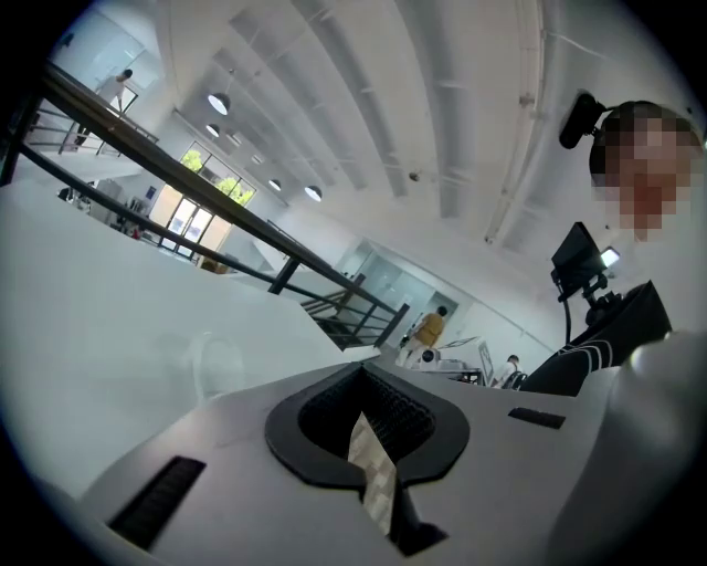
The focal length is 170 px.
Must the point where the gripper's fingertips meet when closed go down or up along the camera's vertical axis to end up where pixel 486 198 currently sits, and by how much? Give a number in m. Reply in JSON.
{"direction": "up", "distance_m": 1.873}

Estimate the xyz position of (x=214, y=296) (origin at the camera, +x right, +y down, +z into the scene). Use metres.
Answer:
(-0.490, 0.048, 0.468)

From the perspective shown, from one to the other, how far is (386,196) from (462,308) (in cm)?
461.6

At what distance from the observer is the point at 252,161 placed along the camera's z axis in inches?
200.28

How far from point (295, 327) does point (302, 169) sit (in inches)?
285.36

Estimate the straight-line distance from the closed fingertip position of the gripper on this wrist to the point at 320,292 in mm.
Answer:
4003

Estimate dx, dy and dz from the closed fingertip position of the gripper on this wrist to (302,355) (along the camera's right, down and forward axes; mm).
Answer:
(-216, 216, 464)

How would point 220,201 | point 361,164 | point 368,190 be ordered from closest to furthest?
point 220,201
point 361,164
point 368,190

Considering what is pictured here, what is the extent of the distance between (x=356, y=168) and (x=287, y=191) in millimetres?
3732

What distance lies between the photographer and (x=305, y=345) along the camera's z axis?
655 millimetres

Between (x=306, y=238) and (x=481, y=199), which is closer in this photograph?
(x=481, y=199)

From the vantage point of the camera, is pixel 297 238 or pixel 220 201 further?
pixel 297 238

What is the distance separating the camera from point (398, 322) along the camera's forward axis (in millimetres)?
4244

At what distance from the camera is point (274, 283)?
100.7cm

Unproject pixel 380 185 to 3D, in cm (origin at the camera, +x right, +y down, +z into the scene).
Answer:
(73.0, -322.8, 503.1)

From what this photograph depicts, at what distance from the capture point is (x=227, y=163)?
4.593 metres

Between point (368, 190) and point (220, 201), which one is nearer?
point (220, 201)

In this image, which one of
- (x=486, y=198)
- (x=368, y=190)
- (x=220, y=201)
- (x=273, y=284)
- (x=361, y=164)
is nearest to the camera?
(x=220, y=201)

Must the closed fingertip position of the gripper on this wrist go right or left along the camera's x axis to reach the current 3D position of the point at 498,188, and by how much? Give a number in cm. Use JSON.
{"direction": "right", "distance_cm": 258.8}

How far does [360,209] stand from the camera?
218.47 inches

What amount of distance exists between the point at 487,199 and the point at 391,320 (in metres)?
3.687

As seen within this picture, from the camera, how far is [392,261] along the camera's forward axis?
6.091 m

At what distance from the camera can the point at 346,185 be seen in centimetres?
581.2

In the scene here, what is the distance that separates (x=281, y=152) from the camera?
5113 millimetres

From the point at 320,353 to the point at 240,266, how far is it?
60.2 centimetres

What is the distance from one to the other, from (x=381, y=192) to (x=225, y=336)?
20.046ft

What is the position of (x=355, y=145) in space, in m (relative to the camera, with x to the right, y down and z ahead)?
(-0.092, -3.872, 3.921)
